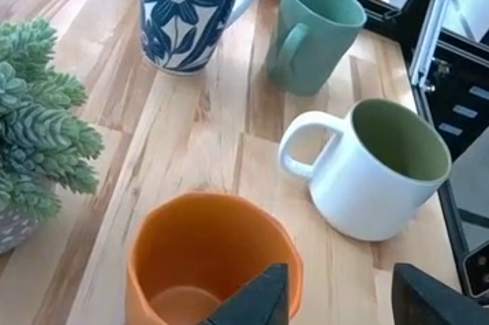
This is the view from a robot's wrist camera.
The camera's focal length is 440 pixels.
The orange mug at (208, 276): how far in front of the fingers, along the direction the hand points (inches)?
Something like 6.5 inches.
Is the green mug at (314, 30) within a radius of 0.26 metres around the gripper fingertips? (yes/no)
No
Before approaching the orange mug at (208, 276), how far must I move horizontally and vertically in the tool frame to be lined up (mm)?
Shift 76 millimetres left and 89 millimetres down.
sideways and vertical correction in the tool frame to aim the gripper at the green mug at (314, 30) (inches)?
You'd move 0.1 inches left and 2.8 inches up.
